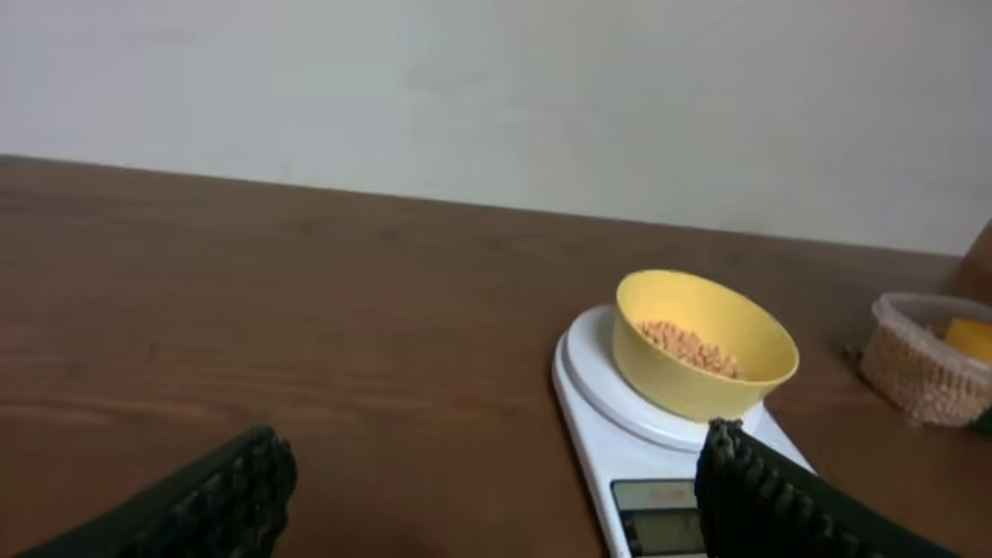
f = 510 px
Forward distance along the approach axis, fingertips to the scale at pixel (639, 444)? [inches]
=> Around 6.4 inches forward.
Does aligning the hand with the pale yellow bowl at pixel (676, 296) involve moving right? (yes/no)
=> yes
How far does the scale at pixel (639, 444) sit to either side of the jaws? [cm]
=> 8.6 centimetres to the right or so.
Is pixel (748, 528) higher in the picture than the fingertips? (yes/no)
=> No.
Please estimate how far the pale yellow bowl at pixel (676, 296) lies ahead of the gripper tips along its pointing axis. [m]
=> 0.269 metres more.
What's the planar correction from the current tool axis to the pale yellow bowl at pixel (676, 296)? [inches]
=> It's 5.3 inches to the right and 4.3 inches down in the gripper's frame.
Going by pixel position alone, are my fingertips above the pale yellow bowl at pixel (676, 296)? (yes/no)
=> No.
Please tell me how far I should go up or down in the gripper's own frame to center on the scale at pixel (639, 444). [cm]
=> The gripper's vertical error to the scale at pixel (639, 444), expressed in its own frame, is 15.5 centimetres down.
